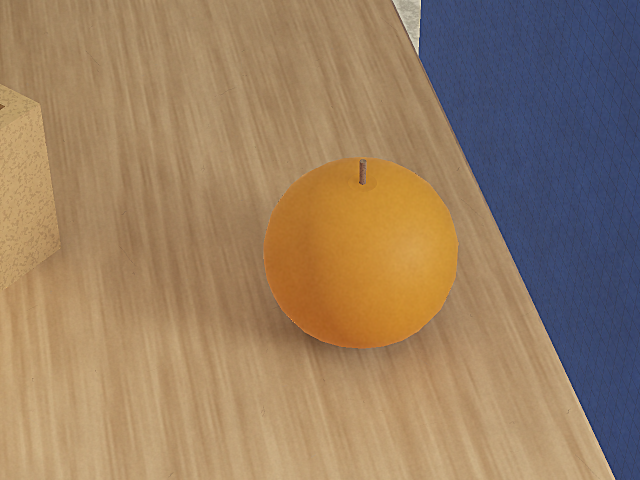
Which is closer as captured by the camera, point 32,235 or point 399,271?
point 399,271

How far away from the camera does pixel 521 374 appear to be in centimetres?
58.6

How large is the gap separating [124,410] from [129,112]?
19.2 cm

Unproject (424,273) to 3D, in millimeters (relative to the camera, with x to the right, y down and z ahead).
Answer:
(39, 12, 558)

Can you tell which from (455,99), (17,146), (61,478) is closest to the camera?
(61,478)

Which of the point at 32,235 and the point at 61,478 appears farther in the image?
the point at 32,235

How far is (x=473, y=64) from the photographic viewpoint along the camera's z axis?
5.014ft

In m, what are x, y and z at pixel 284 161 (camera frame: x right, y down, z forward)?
(-0.016, -0.036, 0.687)

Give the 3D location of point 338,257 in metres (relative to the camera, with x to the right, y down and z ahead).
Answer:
(0.007, 0.006, 0.551)

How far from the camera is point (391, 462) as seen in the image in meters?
0.552

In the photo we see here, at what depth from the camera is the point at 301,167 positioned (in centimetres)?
68.4

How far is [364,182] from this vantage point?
563 millimetres

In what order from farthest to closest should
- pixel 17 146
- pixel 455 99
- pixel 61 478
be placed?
1. pixel 455 99
2. pixel 17 146
3. pixel 61 478

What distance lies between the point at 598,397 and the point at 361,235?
78.1cm

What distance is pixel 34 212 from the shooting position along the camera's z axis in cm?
61.7

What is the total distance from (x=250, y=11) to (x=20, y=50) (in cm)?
11.9

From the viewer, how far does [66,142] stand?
69.8cm

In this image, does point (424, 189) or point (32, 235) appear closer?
point (424, 189)

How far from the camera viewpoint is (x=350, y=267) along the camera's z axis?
55.0cm

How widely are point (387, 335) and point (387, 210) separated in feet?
0.159

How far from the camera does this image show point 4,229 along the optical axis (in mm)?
606

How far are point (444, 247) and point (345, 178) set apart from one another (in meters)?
0.045
